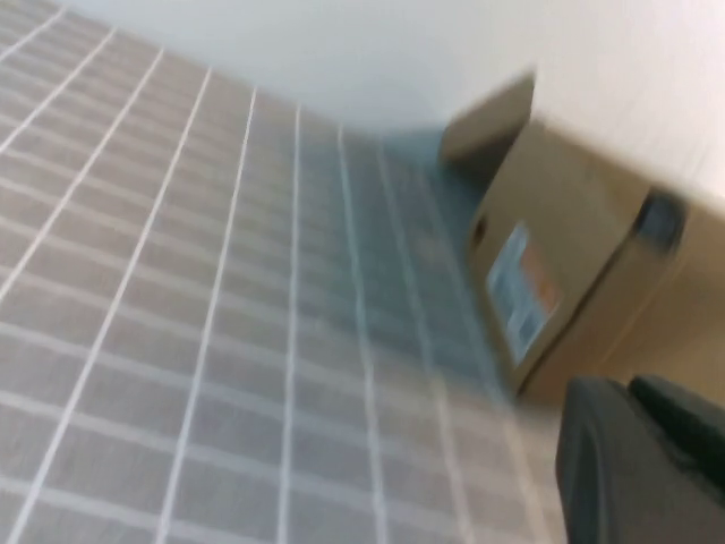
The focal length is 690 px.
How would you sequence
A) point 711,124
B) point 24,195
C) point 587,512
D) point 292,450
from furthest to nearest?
1. point 711,124
2. point 24,195
3. point 292,450
4. point 587,512

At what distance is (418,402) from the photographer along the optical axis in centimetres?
39.6

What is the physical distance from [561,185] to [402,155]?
294mm

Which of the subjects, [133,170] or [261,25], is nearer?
[133,170]

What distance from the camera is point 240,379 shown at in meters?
0.35

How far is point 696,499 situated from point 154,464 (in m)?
0.24

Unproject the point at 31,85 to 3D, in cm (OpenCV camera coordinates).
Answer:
(-23.6, -14.6, 50.1)

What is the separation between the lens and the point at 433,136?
2.470ft

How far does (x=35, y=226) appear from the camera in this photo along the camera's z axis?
37.2cm

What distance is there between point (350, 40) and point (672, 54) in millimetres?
340

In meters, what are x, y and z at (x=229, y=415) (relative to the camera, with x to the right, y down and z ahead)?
(-0.060, 0.060, 0.322)

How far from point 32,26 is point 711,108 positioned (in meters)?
0.69

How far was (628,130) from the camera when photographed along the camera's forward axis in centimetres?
77.3

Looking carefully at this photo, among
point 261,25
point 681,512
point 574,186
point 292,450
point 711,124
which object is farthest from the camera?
point 711,124

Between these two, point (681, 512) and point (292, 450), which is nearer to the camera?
point (681, 512)

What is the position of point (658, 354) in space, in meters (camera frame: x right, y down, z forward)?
(0.192, 0.043, 0.442)

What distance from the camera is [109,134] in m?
0.49

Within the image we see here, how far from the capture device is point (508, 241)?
0.52 meters

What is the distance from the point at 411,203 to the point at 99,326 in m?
0.37

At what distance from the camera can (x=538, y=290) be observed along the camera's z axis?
0.46 meters

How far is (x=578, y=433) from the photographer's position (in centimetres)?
10.4

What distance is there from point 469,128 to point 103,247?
0.43 metres

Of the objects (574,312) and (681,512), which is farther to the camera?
(574,312)
